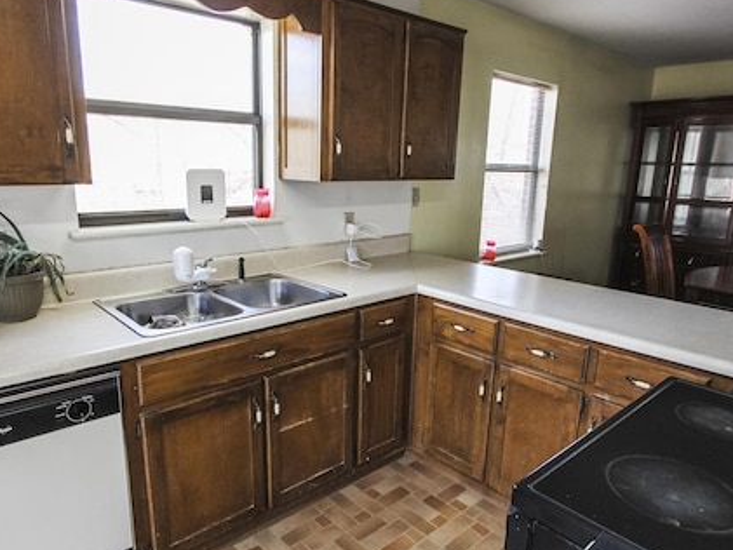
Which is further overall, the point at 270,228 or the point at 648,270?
the point at 648,270

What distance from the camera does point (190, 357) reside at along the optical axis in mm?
1721

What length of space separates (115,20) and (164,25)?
0.66ft

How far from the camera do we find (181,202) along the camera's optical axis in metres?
2.35

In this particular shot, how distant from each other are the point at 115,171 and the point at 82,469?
1.17 meters

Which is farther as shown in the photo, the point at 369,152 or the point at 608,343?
the point at 369,152

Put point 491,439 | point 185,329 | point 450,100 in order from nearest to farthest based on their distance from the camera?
point 185,329 < point 491,439 < point 450,100

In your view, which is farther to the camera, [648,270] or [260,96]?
[648,270]

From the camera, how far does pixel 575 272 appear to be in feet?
15.3

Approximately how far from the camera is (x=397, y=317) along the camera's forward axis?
2413 millimetres

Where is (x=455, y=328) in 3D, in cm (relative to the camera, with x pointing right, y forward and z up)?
(39, 235, -23)

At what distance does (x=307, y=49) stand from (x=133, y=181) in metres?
0.93

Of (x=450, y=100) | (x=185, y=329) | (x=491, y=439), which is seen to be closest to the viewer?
(x=185, y=329)

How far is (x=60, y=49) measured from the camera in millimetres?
1620

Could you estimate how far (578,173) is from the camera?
175 inches

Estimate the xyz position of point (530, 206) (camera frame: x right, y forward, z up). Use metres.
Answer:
(1.26, 4.17, 0.53)

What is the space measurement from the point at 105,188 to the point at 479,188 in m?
2.31

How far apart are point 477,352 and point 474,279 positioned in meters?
0.43

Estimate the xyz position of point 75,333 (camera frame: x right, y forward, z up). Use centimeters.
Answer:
(-91, 165, -18)

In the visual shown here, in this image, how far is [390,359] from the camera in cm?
242

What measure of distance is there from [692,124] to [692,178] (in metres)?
0.45

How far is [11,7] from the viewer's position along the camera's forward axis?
4.98 ft

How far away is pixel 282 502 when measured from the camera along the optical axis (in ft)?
6.92
